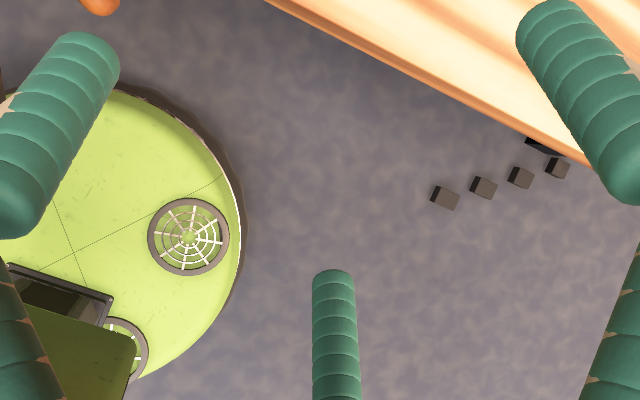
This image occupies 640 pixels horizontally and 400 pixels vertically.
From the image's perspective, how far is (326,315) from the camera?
15.3cm

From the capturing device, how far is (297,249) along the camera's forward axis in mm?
1164

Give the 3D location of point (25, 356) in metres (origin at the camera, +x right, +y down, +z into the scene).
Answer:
(-0.036, 0.019, 0.062)

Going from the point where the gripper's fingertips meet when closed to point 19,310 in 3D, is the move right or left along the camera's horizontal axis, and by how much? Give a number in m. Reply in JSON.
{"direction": "left", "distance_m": 0.040}

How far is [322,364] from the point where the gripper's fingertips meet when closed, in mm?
61

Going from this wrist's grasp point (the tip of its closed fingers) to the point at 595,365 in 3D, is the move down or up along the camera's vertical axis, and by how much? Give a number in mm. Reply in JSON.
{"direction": "down", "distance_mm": 33}

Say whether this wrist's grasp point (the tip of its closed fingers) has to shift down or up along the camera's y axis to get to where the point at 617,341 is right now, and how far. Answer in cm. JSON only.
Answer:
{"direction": "down", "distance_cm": 3.0}

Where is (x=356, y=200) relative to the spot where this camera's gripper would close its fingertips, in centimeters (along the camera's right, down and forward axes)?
(8.3, 1.5, 104.3)

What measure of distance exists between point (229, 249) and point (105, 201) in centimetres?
22.0

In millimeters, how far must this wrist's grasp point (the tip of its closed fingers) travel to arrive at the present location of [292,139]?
999

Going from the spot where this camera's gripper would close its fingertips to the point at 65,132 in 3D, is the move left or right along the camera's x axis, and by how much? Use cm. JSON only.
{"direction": "left", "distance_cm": 4.5}

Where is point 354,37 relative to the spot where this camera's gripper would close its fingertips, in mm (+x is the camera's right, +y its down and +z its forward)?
(25, -109, 253)

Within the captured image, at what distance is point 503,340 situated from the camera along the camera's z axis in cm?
131.5

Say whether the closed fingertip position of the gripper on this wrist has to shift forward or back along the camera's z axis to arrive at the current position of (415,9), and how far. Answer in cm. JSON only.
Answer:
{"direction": "forward", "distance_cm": 24.9}

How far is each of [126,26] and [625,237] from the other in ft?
4.295

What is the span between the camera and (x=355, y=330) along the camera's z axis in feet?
0.501

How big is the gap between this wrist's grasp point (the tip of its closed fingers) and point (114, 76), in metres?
0.051

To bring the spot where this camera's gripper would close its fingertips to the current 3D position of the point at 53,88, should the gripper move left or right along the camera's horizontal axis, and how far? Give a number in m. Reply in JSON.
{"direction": "left", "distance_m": 0.048}

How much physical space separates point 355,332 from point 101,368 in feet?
0.788

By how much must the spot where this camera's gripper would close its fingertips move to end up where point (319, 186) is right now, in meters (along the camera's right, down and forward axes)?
(-0.002, -0.017, 1.020)
